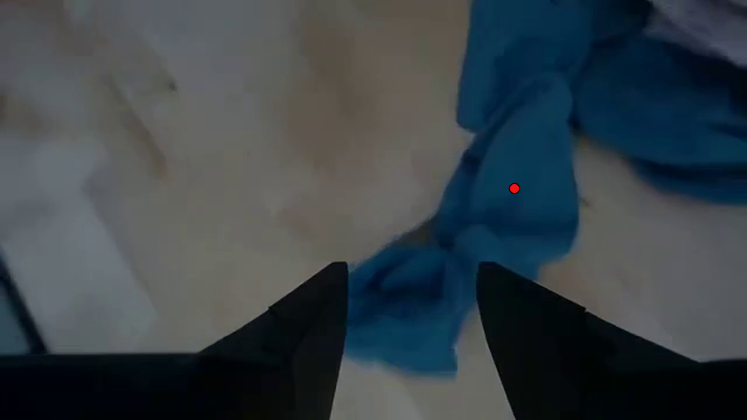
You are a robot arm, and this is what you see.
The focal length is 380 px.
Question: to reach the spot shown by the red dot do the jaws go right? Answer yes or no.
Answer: yes

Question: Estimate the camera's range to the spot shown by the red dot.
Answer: Depth: 18.5 centimeters.

